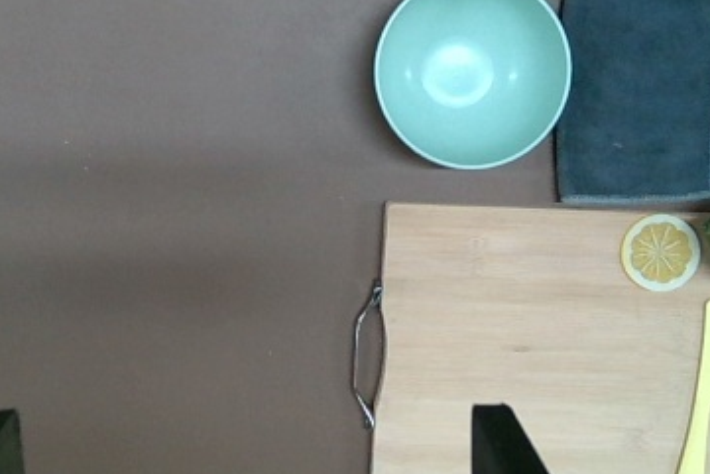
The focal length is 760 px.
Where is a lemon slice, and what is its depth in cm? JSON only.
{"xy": [659, 254], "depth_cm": 56.2}
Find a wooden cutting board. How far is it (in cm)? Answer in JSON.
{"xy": [512, 305], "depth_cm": 56.7}
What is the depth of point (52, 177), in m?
0.569
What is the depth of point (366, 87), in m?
0.566
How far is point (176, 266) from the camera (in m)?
0.574
